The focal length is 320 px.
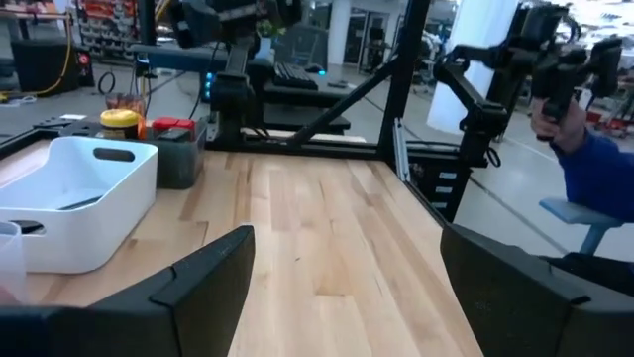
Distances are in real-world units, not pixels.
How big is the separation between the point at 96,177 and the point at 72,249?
19.6 cm

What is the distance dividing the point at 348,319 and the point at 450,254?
0.255m

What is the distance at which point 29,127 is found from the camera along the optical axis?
0.627m

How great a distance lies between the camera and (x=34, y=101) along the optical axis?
11.504ft

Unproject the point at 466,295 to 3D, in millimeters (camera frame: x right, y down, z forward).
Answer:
(42, 33, 92)

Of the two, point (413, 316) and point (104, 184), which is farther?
point (104, 184)

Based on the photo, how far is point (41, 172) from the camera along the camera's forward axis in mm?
411

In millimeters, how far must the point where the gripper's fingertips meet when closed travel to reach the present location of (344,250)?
332

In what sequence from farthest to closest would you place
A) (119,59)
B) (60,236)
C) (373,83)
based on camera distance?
(119,59)
(373,83)
(60,236)

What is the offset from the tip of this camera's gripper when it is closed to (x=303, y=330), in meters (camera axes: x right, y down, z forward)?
(-0.026, 0.125, 0.199)

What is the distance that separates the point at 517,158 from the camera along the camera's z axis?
3.669m

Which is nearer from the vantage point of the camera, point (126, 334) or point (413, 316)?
point (126, 334)

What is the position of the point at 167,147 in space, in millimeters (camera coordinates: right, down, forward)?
(-229, -52, 482)

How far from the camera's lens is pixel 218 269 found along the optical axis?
0.077 m

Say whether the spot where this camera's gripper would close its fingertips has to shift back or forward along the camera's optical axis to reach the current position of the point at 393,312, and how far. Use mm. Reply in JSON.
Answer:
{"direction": "forward", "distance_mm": 233}

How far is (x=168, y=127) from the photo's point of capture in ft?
1.784

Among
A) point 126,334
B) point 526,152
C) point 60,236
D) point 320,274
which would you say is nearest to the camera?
point 126,334

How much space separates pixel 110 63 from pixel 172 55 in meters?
4.476

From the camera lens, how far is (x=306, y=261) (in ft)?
1.317

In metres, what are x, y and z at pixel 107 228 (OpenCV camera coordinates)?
(-0.232, 0.051, 0.348)

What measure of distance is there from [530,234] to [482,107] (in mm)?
1806

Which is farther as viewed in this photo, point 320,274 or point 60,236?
point 320,274

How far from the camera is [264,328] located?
0.304 metres

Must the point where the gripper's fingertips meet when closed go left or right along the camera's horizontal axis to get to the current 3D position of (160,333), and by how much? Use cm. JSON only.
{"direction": "left", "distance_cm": 3.8}

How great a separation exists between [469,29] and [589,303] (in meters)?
4.013

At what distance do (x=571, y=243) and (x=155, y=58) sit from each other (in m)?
2.568

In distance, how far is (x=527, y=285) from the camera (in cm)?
6.9
